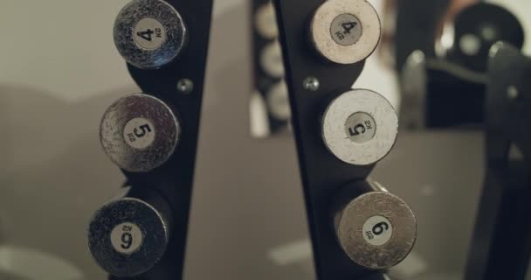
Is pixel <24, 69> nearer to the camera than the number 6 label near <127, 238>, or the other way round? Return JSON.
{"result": "number 6 label near <127, 238>"}
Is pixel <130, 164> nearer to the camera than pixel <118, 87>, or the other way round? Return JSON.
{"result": "pixel <130, 164>"}
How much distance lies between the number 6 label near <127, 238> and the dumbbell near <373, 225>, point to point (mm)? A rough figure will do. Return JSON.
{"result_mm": 255}
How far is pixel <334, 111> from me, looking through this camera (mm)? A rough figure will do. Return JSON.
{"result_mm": 526}
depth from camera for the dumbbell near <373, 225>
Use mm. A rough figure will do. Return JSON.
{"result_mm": 529}
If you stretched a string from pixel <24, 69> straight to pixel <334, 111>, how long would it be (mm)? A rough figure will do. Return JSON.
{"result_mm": 497}
